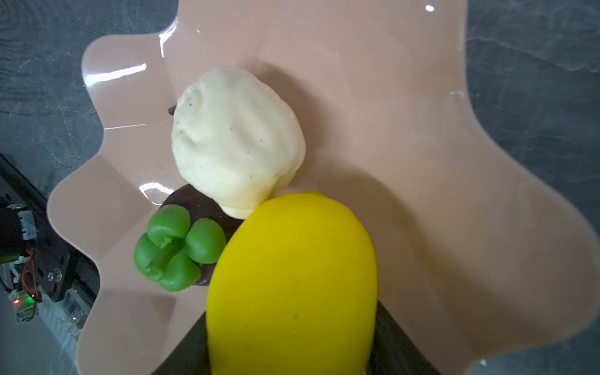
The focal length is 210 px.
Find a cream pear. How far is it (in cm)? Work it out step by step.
Position in the image: (237, 139)
Endpoints: (190, 183), (278, 95)
Size in the image = √((278 - 190)² + (183 - 95)²) = 124 px
Real size ≈ 5.4 cm
Distance from the camera = focal length × real size / size in the image = 210 × 5.4 / 124 = 9.1 cm
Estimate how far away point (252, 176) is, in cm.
8.8
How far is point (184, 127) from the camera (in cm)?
9.0
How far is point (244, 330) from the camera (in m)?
0.062
